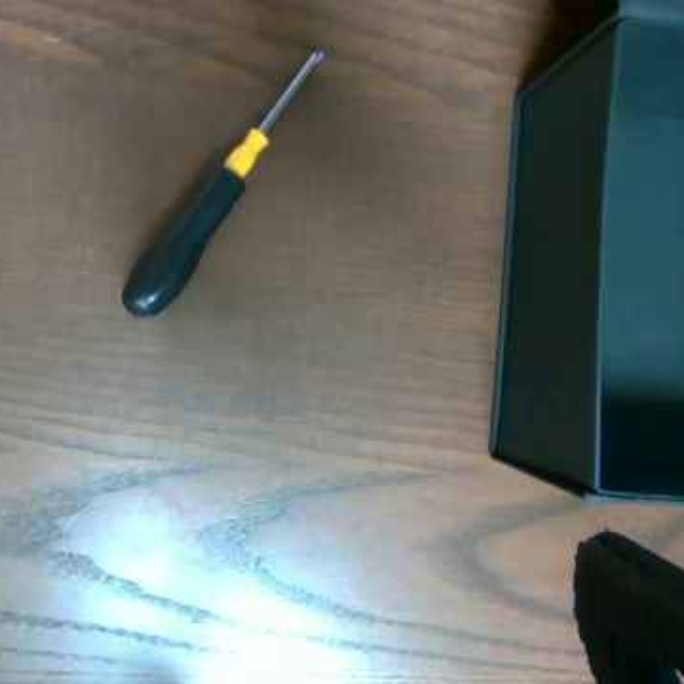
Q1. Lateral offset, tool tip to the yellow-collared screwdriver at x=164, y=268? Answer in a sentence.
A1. The lateral move that lines the hand up with the yellow-collared screwdriver at x=164, y=268 is 50 millimeters to the left.

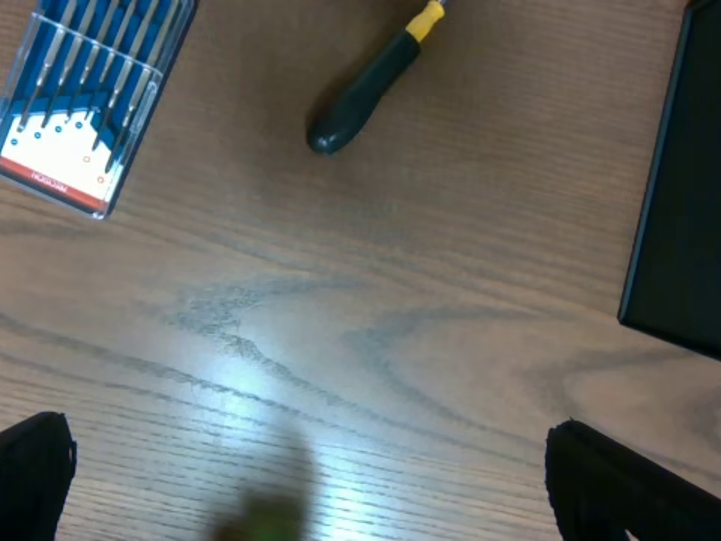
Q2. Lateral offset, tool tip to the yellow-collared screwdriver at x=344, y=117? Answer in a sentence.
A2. The lateral move that lines the hand up with the yellow-collared screwdriver at x=344, y=117 is 17 millimeters to the right.

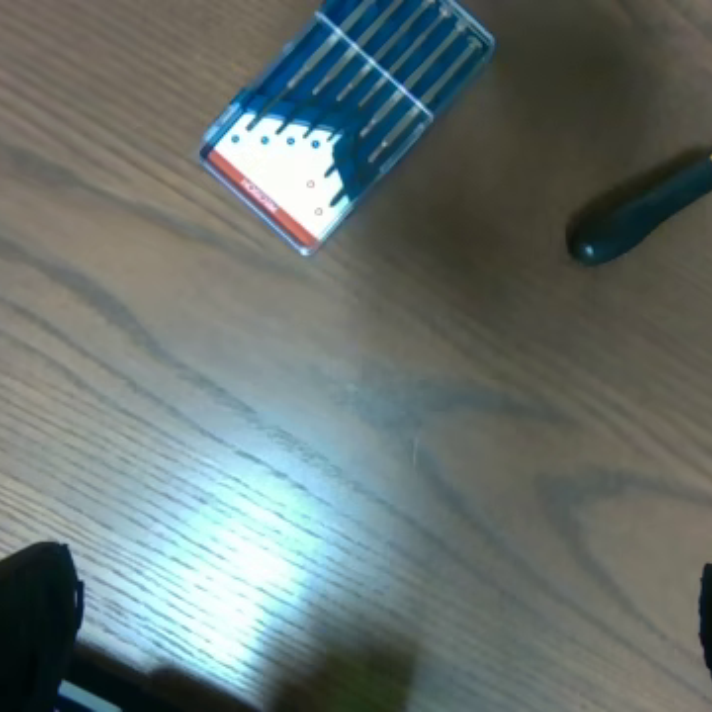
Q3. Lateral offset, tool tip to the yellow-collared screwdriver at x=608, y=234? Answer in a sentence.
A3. The lateral move that lines the hand up with the yellow-collared screwdriver at x=608, y=234 is 97 millimeters to the right.

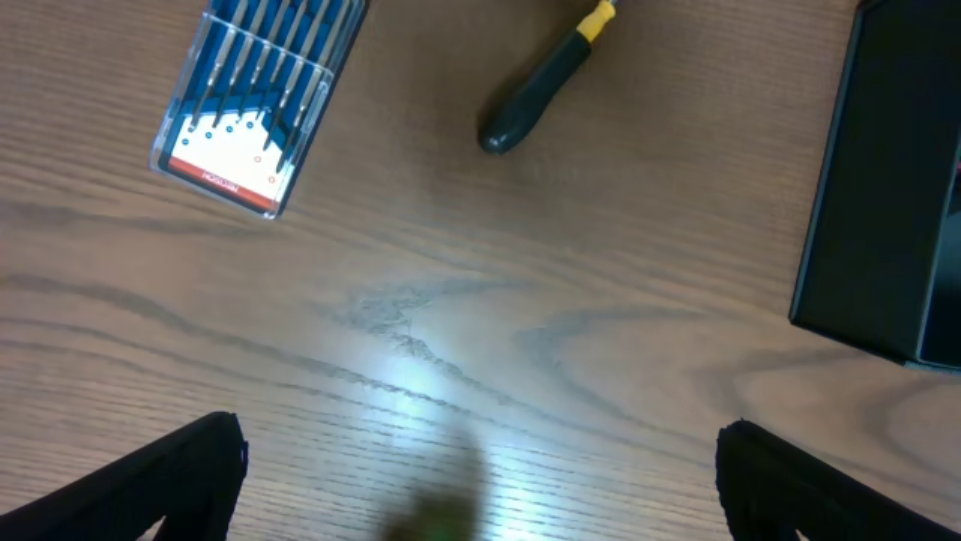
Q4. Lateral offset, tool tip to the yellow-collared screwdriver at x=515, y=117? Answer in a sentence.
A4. The lateral move that lines the hand up with the yellow-collared screwdriver at x=515, y=117 is 17 millimeters to the right.

